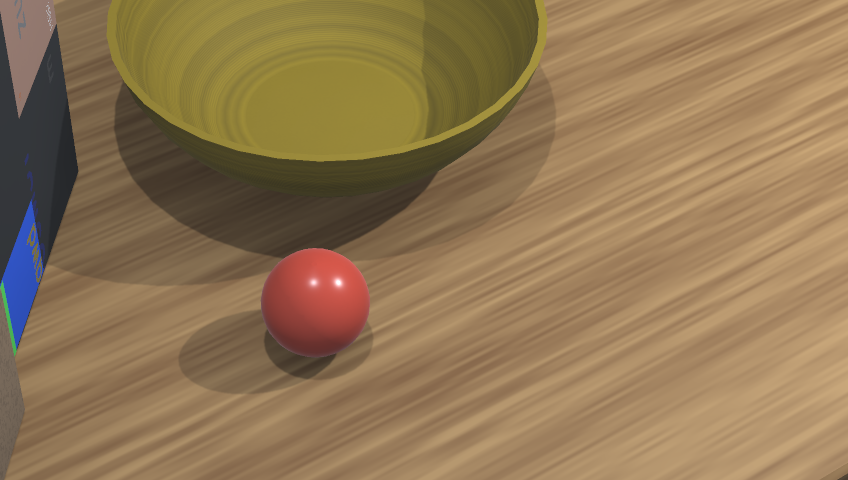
I need to know which is nearer the camera, the spot at pixel x=474, y=385 or the bowl at x=326, y=83. Tell me briefly.
Answer:
Should be the spot at pixel x=474, y=385.
Distance of the ball at x=315, y=302 from the lens, in mm? Tell me briefly.
Answer:
About 560 millimetres from the camera.
What's the distance from my viewpoint to the spot at pixel x=21, y=42, in mm? Tell me briefly.
Answer:
560 millimetres, roughly.
please estimate depth for the spot at pixel x=138, y=181
Answer in mm. Tell me briefly.
Answer:
I'd estimate 642 millimetres.
If I'm looking through this camera, how far away is the spot at pixel x=15, y=126, in mm? Tell me briefly.
Answer:
Depth: 561 millimetres.
Which of the spot at pixel x=820, y=441 and the spot at pixel x=439, y=106 is at the greater distance from the camera? Tell me briefly.
Answer:
The spot at pixel x=439, y=106, I'd say.
At what distance from the camera does the spot at pixel x=218, y=220 appear, in mm? Tell me briefly.
Answer:
Roughly 629 millimetres from the viewpoint.
